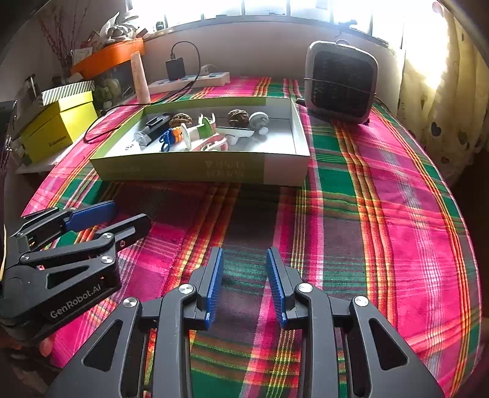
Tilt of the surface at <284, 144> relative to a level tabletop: 1 deg
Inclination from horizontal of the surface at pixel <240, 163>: 90 deg
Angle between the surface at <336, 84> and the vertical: 6 deg
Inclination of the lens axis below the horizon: 49 deg
